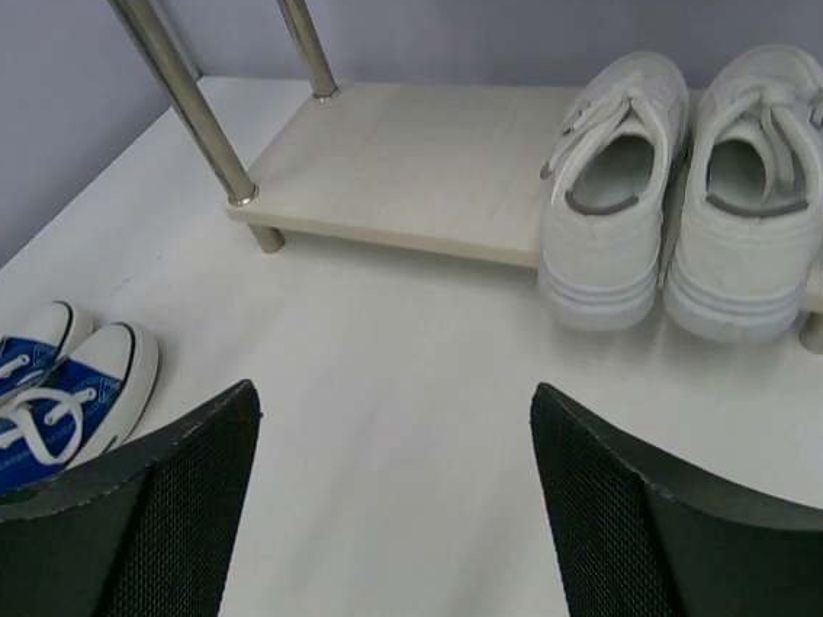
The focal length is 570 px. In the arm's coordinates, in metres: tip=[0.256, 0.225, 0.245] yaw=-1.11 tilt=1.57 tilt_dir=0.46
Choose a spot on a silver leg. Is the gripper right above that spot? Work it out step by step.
Silver leg: at (141, 18)
Spot straight below the gripper: (506, 612)
Gap right in the picture ≈ -0.183 m
Gap up in the picture ≈ 0.334 m
Picture right, in the arm's axes = (cos(yaw), sin(yaw)) = (cos(-1.11), sin(-1.11)) = (0.445, -0.896)
Picture up, in the arm's axes = (-sin(yaw), cos(yaw)) = (0.896, 0.445)
Move = gap right × picture right + gap up × picture up = -0.183 × (0.445, -0.896) + 0.334 × (0.896, 0.445) = (0.218, 0.313) m
Target = tip + move = (0.256, 0.225) + (0.218, 0.313) = (0.474, 0.538) m
Distance to move = √(0.218² + 0.313²) = 0.381 m
Lined up (within 0.02 m)? 0.381 ≥ 0.02, so no
